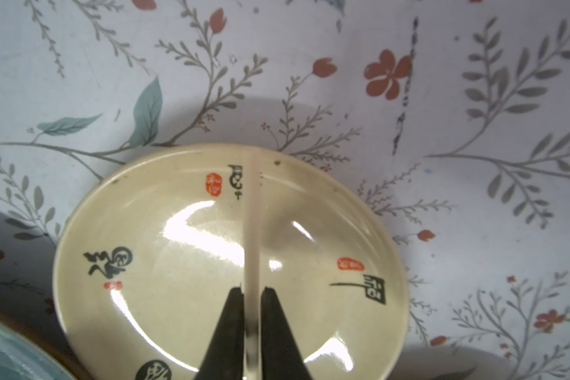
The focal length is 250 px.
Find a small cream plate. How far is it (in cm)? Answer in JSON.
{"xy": [170, 292], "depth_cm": 12.2}
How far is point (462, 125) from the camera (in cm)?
9.7
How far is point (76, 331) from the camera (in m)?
0.11
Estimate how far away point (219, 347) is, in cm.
6.7
